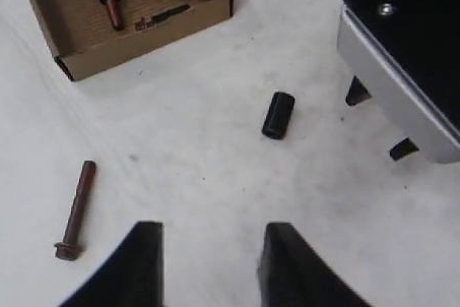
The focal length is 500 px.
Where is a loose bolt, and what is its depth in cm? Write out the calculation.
Location: (73, 211)
Opposite edges: (65, 259), (83, 163)
Apparent size = √((83 - 65)² + (259 - 163)²) = 98 px
Real size ≈ 7.2 cm
Depth = focal length · real size / apparent size = 500 · 7.2 / 98 = 36.7 cm
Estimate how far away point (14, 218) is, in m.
0.382
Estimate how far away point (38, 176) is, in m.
0.394
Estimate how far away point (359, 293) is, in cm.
33.7
